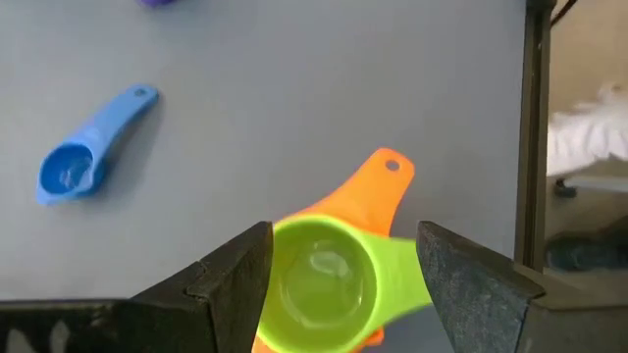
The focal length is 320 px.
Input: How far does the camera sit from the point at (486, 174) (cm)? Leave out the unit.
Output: 23
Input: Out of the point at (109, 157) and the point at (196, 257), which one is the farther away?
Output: point at (109, 157)
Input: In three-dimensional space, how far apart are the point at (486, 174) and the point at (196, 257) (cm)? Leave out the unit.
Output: 23
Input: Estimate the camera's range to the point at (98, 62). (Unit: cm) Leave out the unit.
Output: 32
